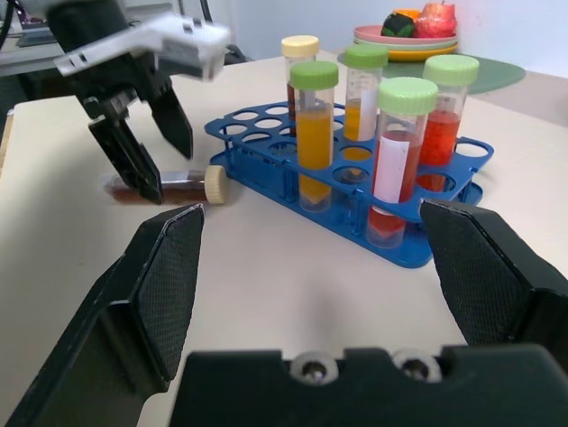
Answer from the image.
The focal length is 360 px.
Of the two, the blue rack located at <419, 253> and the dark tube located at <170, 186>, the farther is the dark tube.
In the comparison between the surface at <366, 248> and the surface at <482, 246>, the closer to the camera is the surface at <482, 246>.
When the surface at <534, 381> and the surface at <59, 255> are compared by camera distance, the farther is the surface at <59, 255>.
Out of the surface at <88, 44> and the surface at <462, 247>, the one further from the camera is the surface at <88, 44>.
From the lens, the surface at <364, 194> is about 9.4 inches away.
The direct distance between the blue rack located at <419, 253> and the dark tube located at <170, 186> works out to 8.1 inches.
